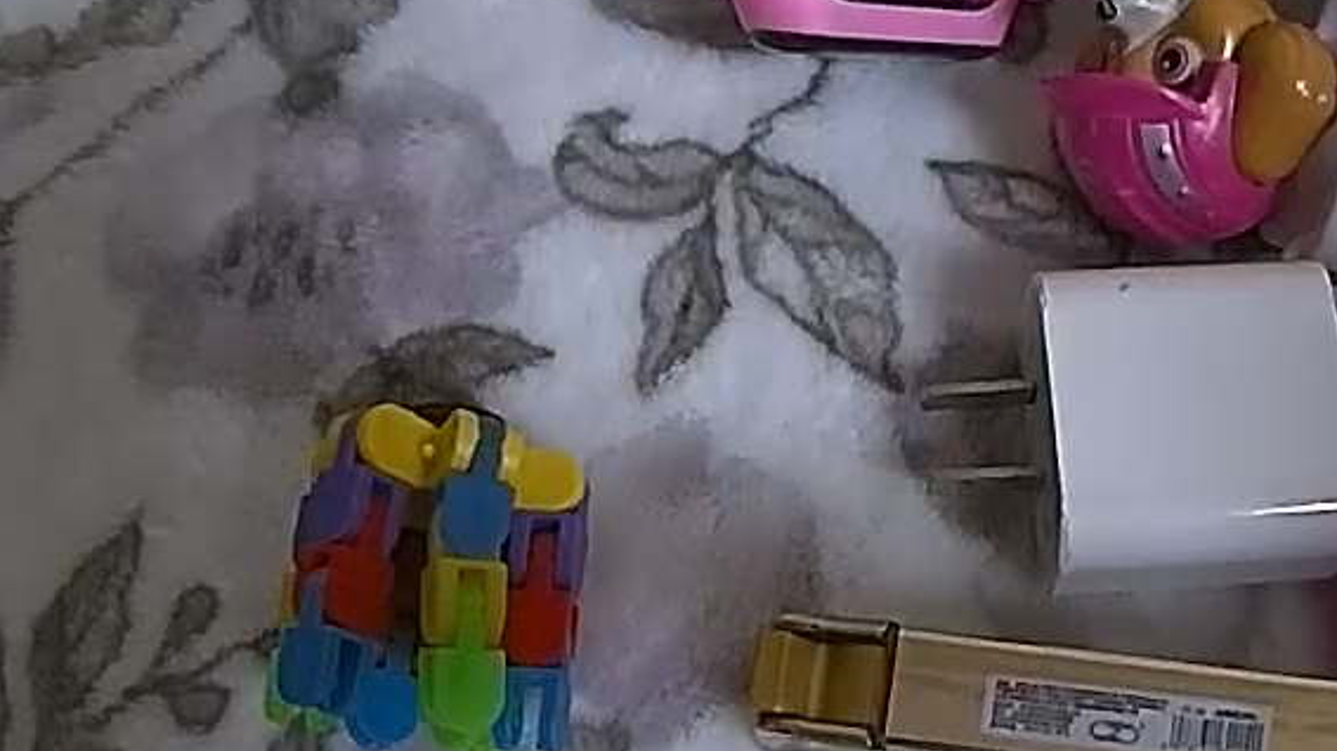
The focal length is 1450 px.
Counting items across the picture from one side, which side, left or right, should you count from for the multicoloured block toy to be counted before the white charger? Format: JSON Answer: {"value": "left"}
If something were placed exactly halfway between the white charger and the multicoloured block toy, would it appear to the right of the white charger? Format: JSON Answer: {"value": "no"}
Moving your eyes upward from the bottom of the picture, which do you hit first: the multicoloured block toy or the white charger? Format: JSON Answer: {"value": "the multicoloured block toy"}
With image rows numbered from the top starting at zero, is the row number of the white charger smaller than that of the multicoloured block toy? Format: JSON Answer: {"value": "yes"}
